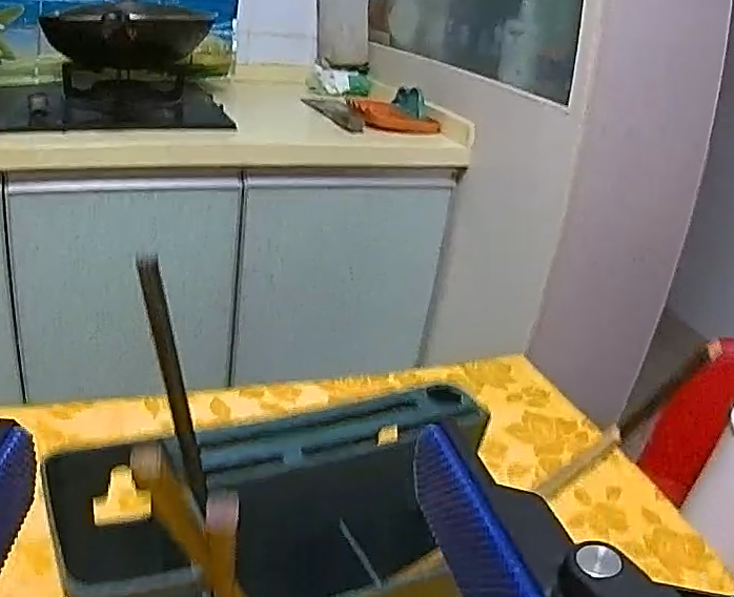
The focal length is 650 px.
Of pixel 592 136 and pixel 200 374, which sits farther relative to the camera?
pixel 200 374

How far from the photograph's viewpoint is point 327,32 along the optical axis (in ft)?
4.57

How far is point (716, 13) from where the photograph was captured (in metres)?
0.86

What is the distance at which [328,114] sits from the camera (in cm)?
118.6

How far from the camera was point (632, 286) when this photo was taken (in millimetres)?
1030

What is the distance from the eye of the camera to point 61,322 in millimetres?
961

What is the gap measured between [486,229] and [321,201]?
280 mm

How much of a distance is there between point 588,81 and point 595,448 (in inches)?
27.16

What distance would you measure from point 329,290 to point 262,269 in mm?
135

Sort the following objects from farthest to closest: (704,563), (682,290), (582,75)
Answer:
1. (682,290)
2. (582,75)
3. (704,563)

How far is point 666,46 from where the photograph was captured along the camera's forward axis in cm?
84.1

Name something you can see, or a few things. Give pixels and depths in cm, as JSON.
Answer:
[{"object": "dark grey utensil holder", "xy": [274, 579], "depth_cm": 30.3}, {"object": "kitchen counter", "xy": [103, 146], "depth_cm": 85.8}, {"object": "black chopstick", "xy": [170, 370], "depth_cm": 22.2}]

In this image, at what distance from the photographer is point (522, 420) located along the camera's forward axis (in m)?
0.60

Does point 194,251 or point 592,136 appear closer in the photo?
point 592,136

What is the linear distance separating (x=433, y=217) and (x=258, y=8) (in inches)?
26.53

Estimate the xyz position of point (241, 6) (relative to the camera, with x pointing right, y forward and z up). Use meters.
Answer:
(-0.266, 1.362, 0.669)

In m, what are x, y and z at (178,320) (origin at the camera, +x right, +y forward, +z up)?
(-0.311, 1.042, -0.037)

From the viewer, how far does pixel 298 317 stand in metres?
1.14
